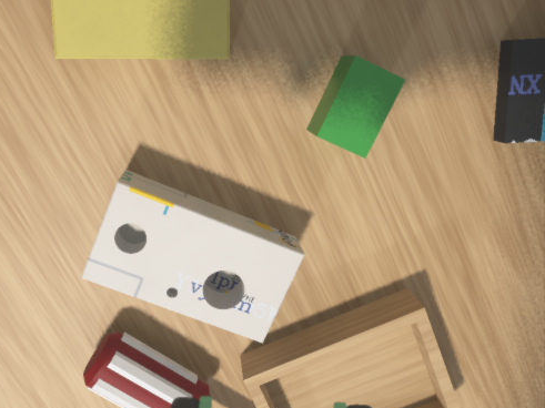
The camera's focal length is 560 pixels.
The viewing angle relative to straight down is 16°.
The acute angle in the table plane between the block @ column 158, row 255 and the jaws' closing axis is 21°.
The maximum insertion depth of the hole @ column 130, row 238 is 1.2 cm.
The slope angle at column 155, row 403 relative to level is 8°.
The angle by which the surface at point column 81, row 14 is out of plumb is 90°.
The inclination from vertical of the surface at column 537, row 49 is 90°.
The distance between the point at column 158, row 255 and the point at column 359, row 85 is 10.0 cm.
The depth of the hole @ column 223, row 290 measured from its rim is 1.8 cm.
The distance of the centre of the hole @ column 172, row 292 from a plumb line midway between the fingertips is 3.1 cm.
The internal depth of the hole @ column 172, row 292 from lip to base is 0.5 cm.
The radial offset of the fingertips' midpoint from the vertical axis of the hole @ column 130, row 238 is 4.3 cm.
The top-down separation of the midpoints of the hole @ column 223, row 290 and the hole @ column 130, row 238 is 4.2 cm.
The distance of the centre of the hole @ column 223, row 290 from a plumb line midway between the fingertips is 1.6 cm.
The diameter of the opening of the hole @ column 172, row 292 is 0.4 cm.
